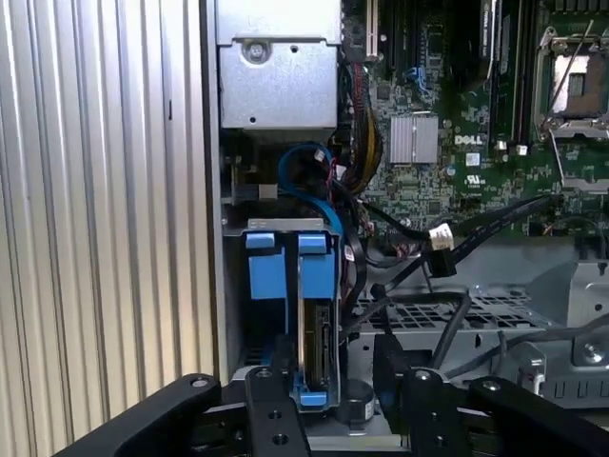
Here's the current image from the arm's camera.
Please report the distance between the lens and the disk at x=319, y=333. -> 0.235 m
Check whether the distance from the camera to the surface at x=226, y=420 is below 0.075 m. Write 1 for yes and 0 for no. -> 0
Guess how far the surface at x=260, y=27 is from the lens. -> 0.194 m
